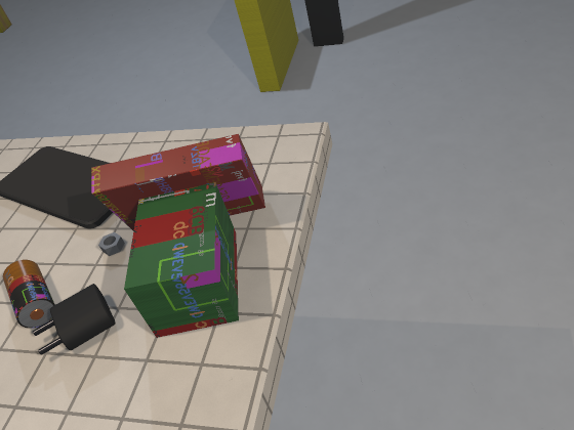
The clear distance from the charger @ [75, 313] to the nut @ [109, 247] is 40 mm.
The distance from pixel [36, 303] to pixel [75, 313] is 35 mm.
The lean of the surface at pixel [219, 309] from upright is 0 deg.
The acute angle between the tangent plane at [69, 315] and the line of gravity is 90 deg.
